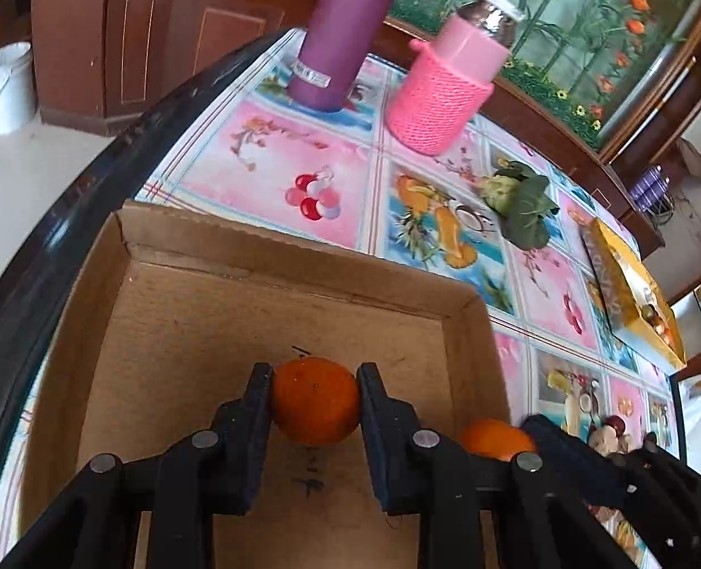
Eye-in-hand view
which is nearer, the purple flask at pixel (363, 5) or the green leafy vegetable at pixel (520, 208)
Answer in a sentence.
Pretty sure it's the purple flask.
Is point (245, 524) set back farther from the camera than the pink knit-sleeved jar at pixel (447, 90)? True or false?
false
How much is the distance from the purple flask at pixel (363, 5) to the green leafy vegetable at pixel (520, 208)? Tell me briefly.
Looks like 9.3 in.
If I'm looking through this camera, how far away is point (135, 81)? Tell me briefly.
Approximately 38.1 in.
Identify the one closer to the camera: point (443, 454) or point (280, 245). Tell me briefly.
Point (443, 454).
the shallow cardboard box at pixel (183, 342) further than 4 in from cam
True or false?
true
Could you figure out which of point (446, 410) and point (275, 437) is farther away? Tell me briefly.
Point (446, 410).
